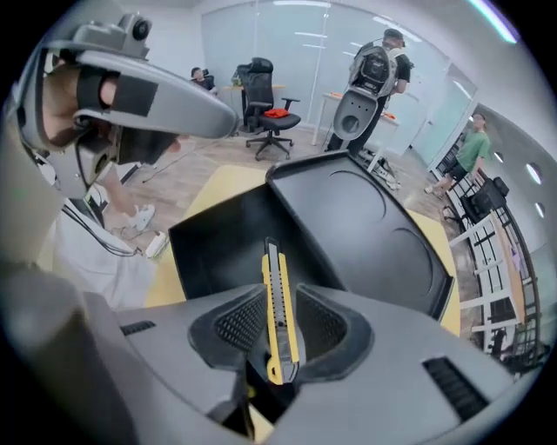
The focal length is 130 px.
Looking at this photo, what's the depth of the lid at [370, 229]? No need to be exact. 11 cm
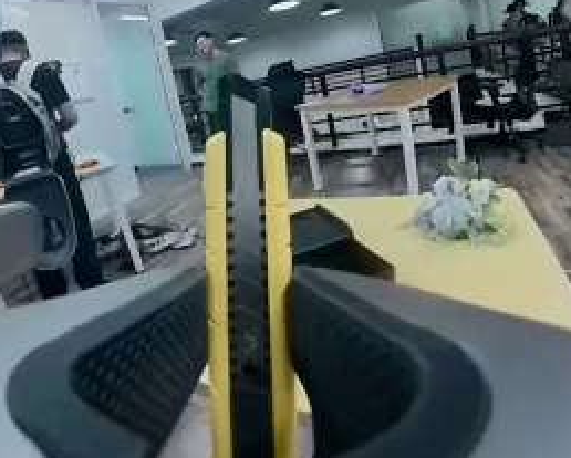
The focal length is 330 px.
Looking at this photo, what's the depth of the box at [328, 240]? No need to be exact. 56 cm
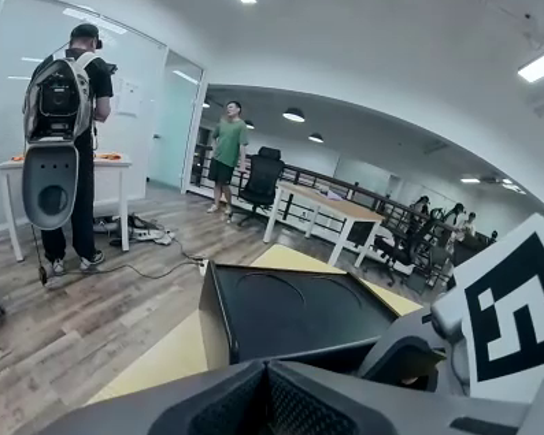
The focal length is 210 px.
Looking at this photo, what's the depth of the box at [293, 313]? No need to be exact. 19 cm
